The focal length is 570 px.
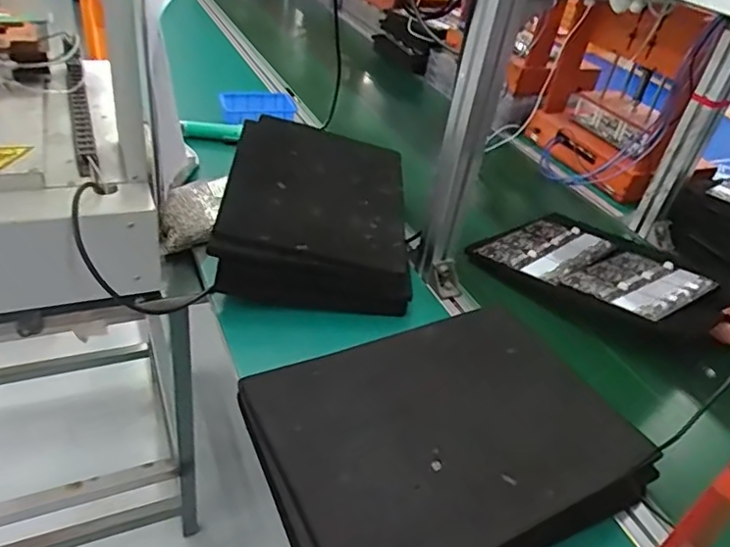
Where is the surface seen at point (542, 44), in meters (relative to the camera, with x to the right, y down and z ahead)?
(0.404, -0.523, 1.312)

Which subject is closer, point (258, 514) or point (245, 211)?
point (245, 211)

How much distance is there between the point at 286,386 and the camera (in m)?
0.585

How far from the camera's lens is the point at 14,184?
67.0 centimetres

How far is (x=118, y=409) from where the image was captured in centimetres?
152.6

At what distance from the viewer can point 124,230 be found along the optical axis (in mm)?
694

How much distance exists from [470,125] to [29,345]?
1.164 meters

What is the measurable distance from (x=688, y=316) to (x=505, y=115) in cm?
77.3

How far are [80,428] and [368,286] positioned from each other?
1147 millimetres

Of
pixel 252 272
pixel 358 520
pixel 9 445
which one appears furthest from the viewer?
pixel 9 445

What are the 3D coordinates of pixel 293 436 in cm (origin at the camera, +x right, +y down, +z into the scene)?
(-6.7, 15.3, 53.9)

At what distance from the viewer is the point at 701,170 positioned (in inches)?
47.52

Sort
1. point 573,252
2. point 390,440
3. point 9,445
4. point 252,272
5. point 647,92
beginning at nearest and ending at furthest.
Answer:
point 390,440 → point 252,272 → point 573,252 → point 647,92 → point 9,445

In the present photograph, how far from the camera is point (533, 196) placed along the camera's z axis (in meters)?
1.393

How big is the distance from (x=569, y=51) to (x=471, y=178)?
26.67 inches

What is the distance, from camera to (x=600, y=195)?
1174mm

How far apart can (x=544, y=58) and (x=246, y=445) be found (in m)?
1.130

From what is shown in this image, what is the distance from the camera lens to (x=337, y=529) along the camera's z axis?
0.467m

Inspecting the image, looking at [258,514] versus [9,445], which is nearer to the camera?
[258,514]

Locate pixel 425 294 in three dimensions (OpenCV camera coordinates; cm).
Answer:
(9.0, 3.1, 85.7)

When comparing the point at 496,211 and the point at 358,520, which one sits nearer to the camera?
the point at 358,520

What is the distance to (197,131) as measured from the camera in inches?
44.22

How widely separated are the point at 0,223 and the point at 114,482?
0.607m
